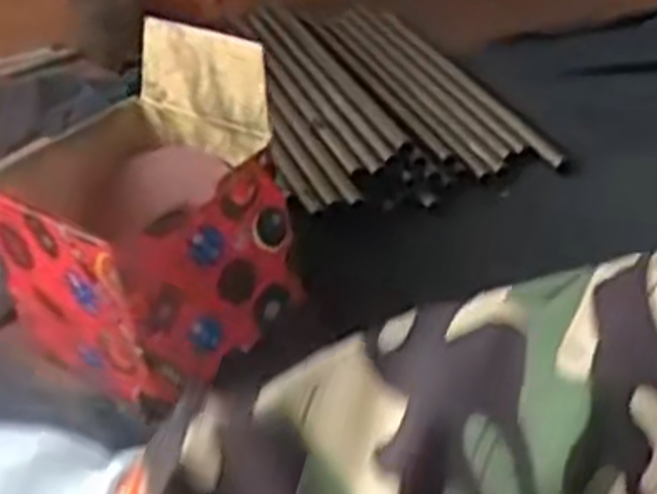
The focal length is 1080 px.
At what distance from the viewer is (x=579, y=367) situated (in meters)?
0.334

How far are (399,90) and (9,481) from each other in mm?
563

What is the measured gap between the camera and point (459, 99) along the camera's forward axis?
0.877 meters

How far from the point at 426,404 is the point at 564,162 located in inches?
18.71

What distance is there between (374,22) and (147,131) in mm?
346

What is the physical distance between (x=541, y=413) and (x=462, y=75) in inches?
24.32

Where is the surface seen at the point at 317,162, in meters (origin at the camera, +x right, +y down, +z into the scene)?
(-0.008, -0.061, 0.782)

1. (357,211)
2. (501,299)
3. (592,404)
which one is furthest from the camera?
(357,211)

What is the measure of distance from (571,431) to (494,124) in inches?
21.19

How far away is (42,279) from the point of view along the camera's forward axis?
64.6 cm

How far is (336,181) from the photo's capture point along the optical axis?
2.488 ft

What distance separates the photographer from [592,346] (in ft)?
1.095

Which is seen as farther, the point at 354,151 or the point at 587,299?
the point at 354,151

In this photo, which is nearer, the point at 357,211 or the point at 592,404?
the point at 592,404

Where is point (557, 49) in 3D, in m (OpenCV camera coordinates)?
(0.206, -0.177, 0.951)

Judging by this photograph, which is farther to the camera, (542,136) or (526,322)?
(542,136)

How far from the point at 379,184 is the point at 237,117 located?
149 mm

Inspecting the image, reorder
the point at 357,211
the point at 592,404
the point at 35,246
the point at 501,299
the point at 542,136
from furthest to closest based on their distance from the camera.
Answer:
the point at 542,136, the point at 357,211, the point at 35,246, the point at 501,299, the point at 592,404

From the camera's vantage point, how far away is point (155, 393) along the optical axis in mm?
630

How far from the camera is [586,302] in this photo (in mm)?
344

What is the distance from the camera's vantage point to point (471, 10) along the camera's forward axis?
110.2 cm

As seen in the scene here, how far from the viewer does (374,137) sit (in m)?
0.799

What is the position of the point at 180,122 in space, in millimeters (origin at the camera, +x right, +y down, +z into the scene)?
(-93, -79, 693)
